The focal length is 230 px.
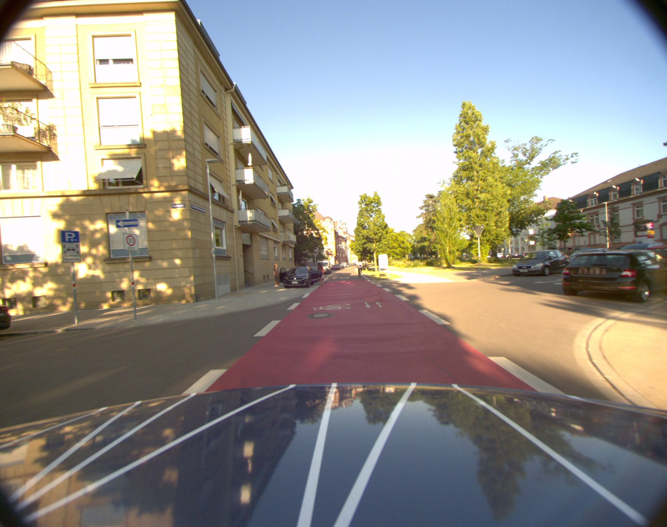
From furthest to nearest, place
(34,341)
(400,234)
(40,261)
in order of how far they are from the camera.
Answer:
(400,234), (40,261), (34,341)

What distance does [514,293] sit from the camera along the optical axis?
29.3ft

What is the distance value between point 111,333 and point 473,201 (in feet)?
107

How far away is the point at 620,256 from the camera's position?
6.71 meters

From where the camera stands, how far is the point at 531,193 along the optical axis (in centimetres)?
3991

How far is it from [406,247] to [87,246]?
5971cm

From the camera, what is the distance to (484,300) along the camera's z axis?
317 inches

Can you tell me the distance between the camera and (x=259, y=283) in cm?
2012

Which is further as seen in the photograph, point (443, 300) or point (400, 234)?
point (400, 234)

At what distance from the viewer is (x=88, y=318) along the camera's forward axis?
9.31 metres

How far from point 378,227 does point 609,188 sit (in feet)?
159

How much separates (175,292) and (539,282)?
17.5 m

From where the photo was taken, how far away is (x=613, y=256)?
6819 mm

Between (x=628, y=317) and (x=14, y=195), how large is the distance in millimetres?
22047

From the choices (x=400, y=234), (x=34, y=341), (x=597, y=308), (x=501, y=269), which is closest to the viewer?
(x=597, y=308)

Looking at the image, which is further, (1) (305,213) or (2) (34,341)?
(1) (305,213)

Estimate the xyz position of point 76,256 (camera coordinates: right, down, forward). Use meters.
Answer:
(-8.89, -0.32, 8.05)

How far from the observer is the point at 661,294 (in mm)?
7564

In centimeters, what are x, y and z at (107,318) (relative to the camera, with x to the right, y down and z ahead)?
(-884, 205, 912)

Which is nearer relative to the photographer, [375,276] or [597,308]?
[597,308]

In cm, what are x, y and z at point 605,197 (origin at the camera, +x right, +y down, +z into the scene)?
(4998, -1257, 4322)

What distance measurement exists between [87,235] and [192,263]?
489 cm

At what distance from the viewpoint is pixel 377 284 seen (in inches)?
599
